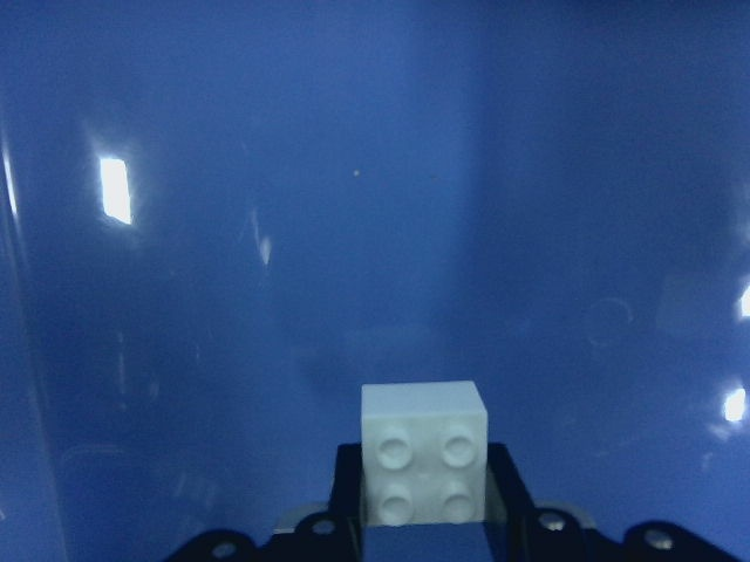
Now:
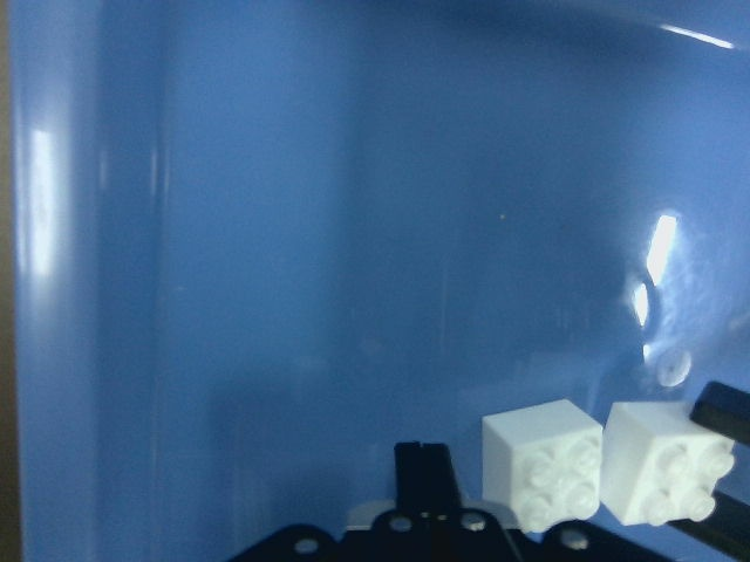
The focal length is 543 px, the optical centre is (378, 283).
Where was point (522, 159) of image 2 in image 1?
[373, 120]
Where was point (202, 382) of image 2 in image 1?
[81, 366]
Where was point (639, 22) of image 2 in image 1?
out of view
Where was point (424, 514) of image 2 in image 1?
on the gripper
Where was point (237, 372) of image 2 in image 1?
[113, 356]
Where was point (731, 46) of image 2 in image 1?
out of view
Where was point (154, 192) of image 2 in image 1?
[1, 193]
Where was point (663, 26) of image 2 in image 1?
out of view
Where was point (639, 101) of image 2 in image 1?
[502, 40]
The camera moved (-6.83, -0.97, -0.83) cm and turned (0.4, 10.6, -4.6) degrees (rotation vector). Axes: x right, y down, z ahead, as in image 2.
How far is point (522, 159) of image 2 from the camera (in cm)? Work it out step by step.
Same point in image 1: (373, 120)
Lens distortion: small
With the camera's turn undone = (373, 120) rotated by (-0.4, -10.6, 4.6) degrees = (285, 117)
Parallax in x = 285 − 522 = -237 px
Pixels from centre = 285 − 378 = -93 px
Depth = (focal length × move right − pixels from centre × move ahead) / parallax = (543 × (-6.83) − (-93) × (-0.83)) / (-237) = (-3708.69 − 77.19) / (-237) = -3785.88 / (-237) = 16.0 cm
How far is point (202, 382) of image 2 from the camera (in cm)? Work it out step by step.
Same point in image 1: (81, 366)
Lens distortion: small
With the camera's turn undone = (81, 366) rotated by (-0.4, -10.6, 4.6) degrees = (-73, 350)
Parallax in x = -73 − 202 = -275 px
Pixels from centre = -73 − 378 = -451 px
Depth = (focal length × move right − pixels from centre × move ahead) / parallax = (543 × (-6.83) − (-451) × (-0.83)) / (-275) = (-3708.69 − 374.33) / (-275) = -4083.02 / (-275) = 14.8 cm
